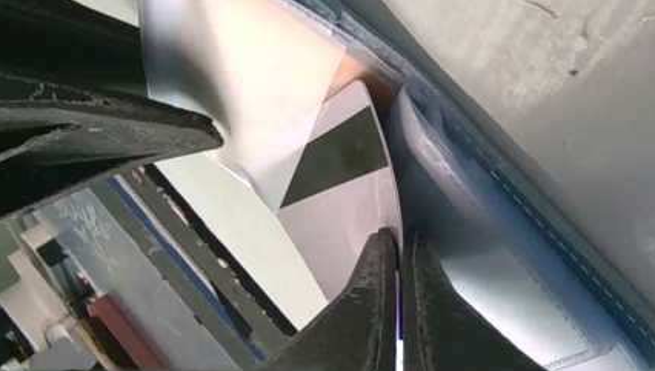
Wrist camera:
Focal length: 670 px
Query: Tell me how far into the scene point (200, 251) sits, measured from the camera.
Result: Somewhere near 34.4 cm.
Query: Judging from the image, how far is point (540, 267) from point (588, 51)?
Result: That's roughly 4.7 cm.
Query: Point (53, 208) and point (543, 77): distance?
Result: Just about 63.9 cm.
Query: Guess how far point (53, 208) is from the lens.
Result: About 67.2 cm from the camera.
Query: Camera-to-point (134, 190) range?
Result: Maybe 37.4 cm.
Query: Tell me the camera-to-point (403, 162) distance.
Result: It's about 14.1 cm away.
